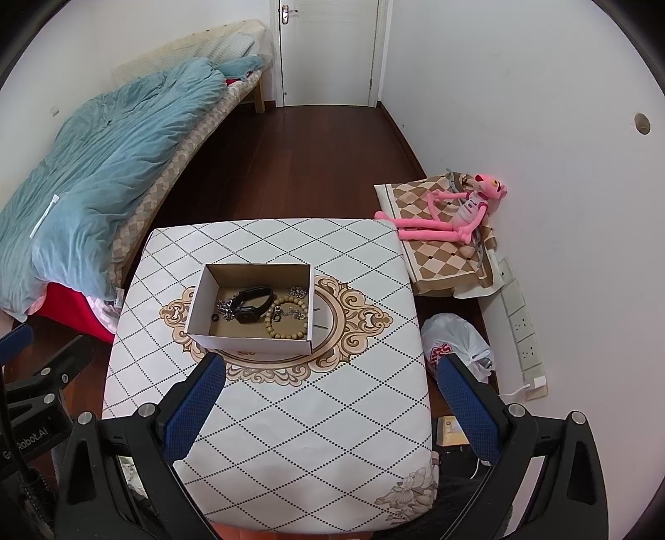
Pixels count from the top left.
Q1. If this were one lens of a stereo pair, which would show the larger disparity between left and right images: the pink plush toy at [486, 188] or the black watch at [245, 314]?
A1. The black watch.

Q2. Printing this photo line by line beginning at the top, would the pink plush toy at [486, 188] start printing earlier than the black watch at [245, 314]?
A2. Yes.

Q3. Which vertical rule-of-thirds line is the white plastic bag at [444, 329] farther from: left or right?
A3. Left.

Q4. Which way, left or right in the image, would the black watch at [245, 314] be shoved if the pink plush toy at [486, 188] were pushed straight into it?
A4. Left.

